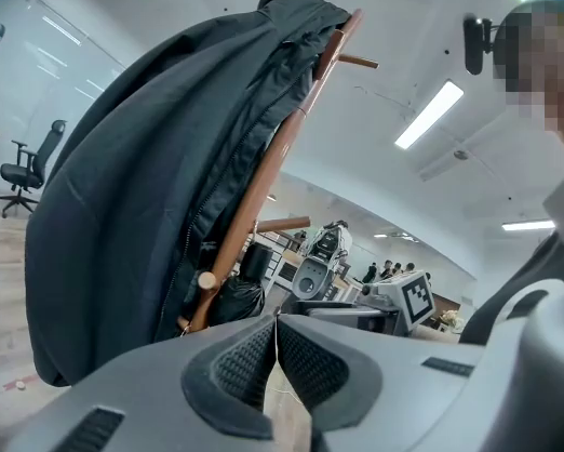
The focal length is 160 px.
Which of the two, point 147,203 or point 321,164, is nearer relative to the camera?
point 147,203

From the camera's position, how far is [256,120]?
198 mm

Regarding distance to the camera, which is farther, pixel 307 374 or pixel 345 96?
pixel 345 96

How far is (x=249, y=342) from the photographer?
6.9 centimetres

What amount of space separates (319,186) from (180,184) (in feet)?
10.829

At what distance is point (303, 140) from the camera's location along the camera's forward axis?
320.6cm

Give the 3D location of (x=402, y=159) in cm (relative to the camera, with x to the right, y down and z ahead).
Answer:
(248.0, -138.6, 286.0)

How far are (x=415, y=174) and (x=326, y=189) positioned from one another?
192.6cm

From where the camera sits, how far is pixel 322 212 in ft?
13.776

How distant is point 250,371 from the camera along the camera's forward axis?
0.066m

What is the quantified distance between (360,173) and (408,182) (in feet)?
3.484

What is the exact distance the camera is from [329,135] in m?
3.049

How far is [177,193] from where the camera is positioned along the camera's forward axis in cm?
15.6

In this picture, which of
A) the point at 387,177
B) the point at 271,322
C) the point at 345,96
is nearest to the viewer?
the point at 271,322

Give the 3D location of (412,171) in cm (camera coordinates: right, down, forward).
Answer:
(268.4, -114.8, 283.1)

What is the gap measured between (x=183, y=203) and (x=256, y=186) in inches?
4.04

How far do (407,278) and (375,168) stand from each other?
3.519 m

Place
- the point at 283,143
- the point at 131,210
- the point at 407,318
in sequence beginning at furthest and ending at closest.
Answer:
the point at 283,143
the point at 407,318
the point at 131,210

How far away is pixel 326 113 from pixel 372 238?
10.449ft

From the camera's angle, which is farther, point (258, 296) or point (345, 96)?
point (345, 96)

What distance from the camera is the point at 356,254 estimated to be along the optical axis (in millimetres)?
4134

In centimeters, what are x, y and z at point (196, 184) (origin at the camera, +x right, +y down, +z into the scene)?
(-10.0, -5.0, 17.5)

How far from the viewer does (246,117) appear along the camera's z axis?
19.9cm
